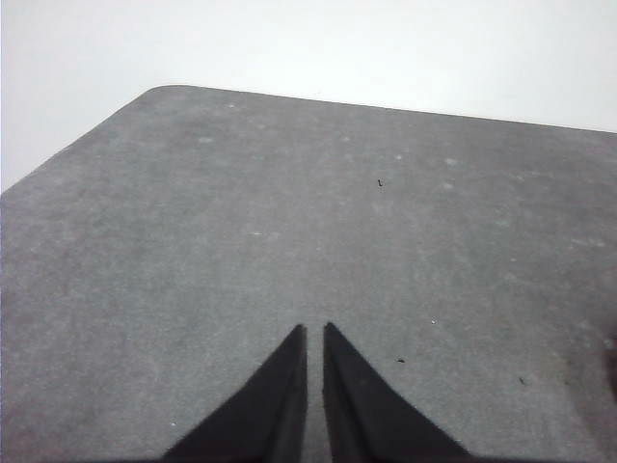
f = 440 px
### Which is closer: the point at x=514, y=110, the point at x=145, y=352?
the point at x=145, y=352

### Which is closer: the point at x=333, y=48, the point at x=31, y=317?
the point at x=31, y=317

### Which is closer: the point at x=203, y=389, the point at x=459, y=209?
the point at x=203, y=389

### Depth to the point at x=212, y=342, please. A rough figure will do.
27 centimeters

